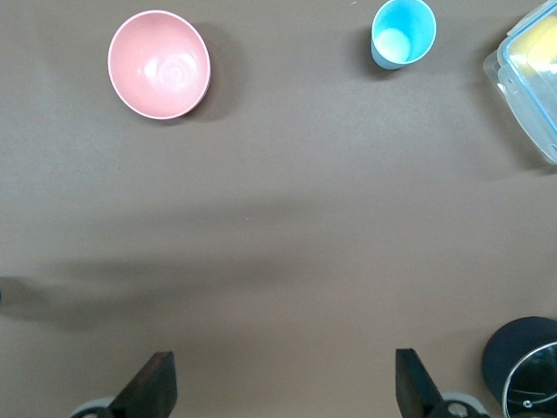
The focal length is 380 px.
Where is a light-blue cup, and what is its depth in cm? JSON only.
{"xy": [404, 22], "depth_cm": 49.3}
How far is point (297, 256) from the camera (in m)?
0.576
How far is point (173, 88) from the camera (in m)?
0.529
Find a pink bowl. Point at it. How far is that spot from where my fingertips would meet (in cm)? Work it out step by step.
Where the fingertips would meet: pixel (287, 354), depth ≈ 16.4 cm
Pink bowl: pixel (158, 57), depth ≈ 51.9 cm
Forward = object depth − fingertip depth = 51.9 − 16.4 = 35.5 cm
Right of the fingertips ≈ -20.4 cm
Down from the fingertips ≈ -28.4 cm
Total distance = √(forward² + right² + down²) = √(35.5² + (-20.4)² + (-28.4)²) = 49.8 cm
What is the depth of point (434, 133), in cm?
54.1
